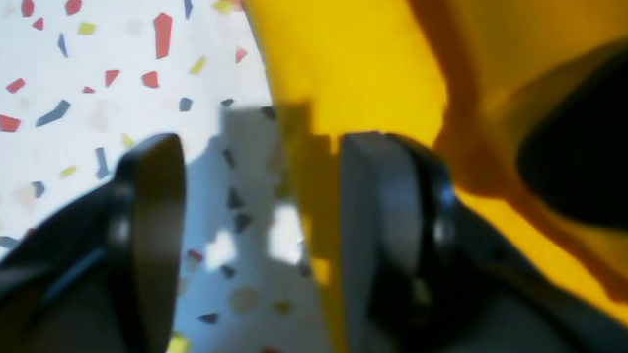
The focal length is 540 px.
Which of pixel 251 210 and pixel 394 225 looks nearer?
pixel 394 225

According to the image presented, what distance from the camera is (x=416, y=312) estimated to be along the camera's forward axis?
89mm

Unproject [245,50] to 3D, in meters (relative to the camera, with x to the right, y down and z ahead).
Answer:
(-0.029, -0.053, 0.228)

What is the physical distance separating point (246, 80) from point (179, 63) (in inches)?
1.26

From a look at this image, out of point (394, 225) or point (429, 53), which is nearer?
point (394, 225)

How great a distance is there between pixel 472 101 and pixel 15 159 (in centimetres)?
20.0

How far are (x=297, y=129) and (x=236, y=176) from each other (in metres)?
0.032

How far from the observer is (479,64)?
19.9 centimetres

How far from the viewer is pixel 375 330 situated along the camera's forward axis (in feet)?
0.304

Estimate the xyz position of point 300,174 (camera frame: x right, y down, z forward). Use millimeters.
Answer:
(-6, -1, 215)

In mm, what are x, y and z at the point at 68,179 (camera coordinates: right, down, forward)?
(-110, 2, 233)

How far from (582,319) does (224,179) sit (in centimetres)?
17.1

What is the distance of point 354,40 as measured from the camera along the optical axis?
0.715ft

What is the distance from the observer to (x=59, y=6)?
0.246m

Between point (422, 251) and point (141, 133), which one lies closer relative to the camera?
point (422, 251)

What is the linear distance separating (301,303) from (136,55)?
130 millimetres

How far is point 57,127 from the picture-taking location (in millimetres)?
238

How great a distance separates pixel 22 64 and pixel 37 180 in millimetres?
56

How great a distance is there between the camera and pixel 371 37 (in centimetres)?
21.7

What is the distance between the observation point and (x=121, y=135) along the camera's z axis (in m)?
0.232

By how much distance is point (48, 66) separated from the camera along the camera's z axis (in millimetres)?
243
